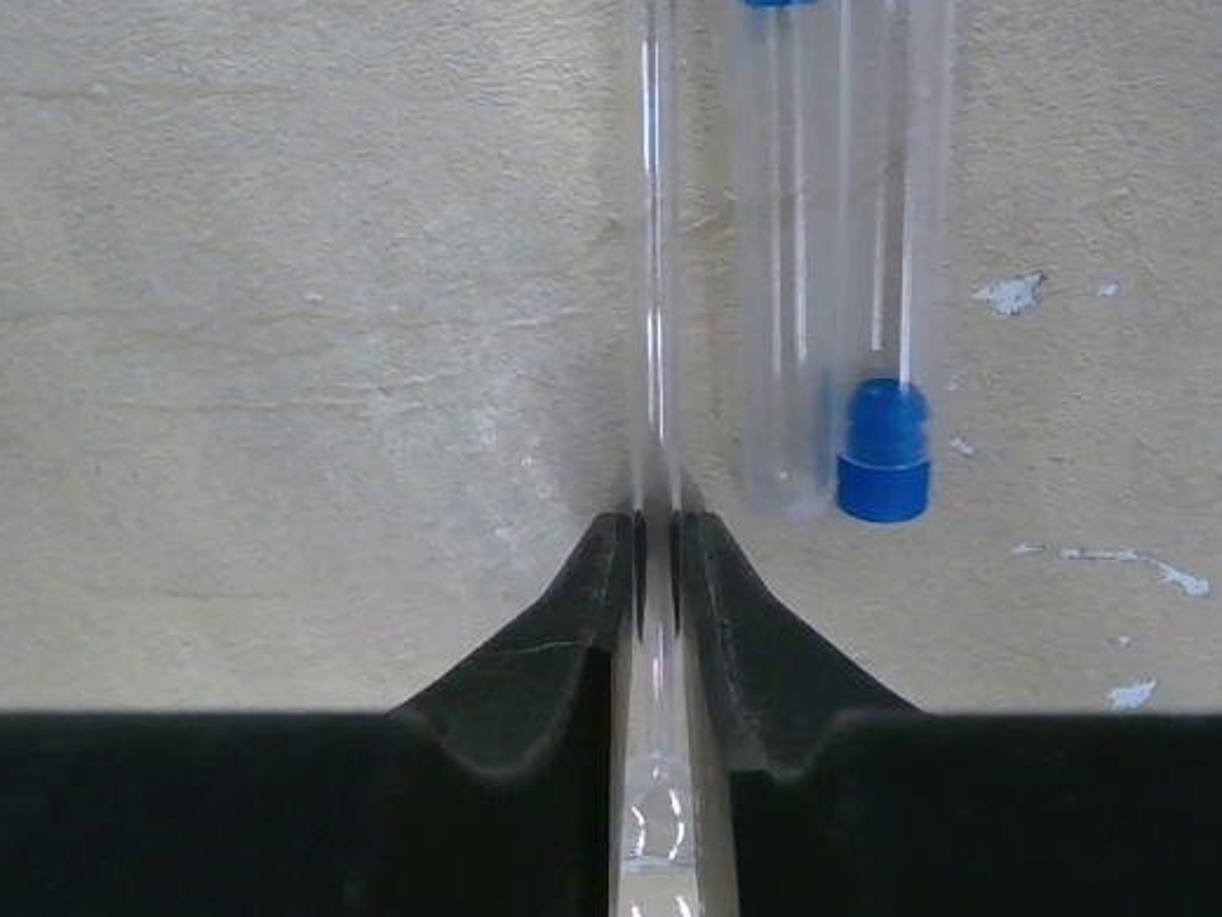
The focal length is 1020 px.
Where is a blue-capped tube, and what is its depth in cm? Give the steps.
Pixel: (908, 57)
Endpoints: (845, 182), (946, 184)
Span in pixels = √((946 − 845)² + (184 − 182)²) = 101 px
Actual span ≈ 1.3 cm
Depth = focal length × actual span ÷ span in pixels = 1020 × 1.3 ÷ 101 = 13.1 cm
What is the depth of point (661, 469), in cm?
14.8
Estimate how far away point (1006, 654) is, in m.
0.159
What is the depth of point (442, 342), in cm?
14.2
